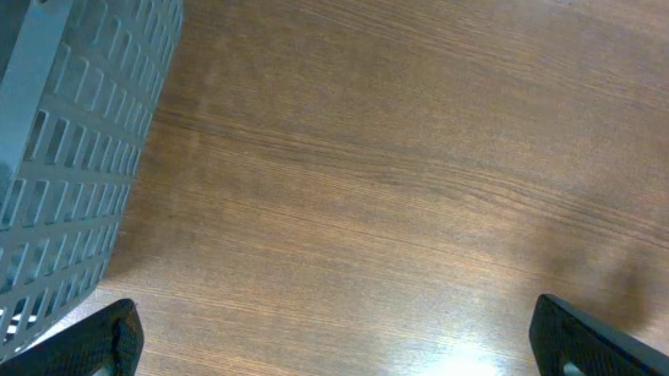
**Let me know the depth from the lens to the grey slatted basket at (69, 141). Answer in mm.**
Roughly 248 millimeters.

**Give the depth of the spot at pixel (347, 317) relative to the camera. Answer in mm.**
Roughly 454 millimeters.

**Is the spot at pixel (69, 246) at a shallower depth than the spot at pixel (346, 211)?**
Yes.

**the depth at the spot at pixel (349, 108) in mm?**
Roughly 465 millimeters.

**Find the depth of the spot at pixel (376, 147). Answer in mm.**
Roughly 466 millimeters.

